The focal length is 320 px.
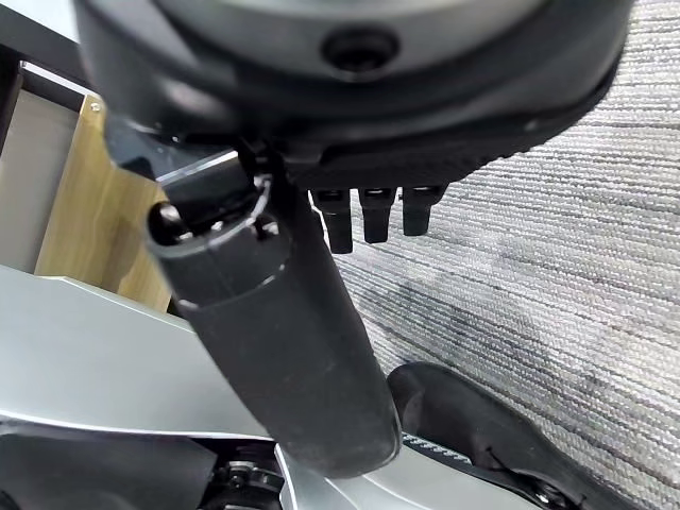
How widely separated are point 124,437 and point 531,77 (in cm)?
12.2

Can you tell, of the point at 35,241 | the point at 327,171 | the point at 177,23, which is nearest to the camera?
the point at 177,23

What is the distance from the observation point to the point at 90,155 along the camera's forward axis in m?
0.52

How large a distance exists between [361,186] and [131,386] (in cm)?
10.2

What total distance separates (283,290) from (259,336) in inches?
0.40

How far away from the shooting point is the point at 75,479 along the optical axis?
0.263ft

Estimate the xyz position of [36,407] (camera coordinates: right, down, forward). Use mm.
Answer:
(-84, 40, 90)

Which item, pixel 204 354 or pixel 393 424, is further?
pixel 204 354

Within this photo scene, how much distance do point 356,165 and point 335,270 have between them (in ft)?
0.07

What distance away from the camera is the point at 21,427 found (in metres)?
0.08

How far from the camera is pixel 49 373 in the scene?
10.7cm

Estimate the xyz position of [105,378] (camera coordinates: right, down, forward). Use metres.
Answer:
(-0.079, 0.039, 0.110)

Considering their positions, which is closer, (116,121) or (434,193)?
(116,121)

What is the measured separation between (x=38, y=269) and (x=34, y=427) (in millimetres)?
608

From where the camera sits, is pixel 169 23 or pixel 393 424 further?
pixel 393 424

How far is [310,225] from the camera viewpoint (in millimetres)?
68

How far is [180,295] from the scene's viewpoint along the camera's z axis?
55 millimetres

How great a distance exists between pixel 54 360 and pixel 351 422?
111 millimetres

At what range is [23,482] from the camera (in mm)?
77

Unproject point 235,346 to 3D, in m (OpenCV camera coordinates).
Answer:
(-0.019, 0.015, 0.060)

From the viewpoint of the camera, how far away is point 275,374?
64mm

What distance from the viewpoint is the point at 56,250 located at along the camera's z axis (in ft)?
1.75

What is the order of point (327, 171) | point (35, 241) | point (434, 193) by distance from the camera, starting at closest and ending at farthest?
point (327, 171) < point (434, 193) < point (35, 241)
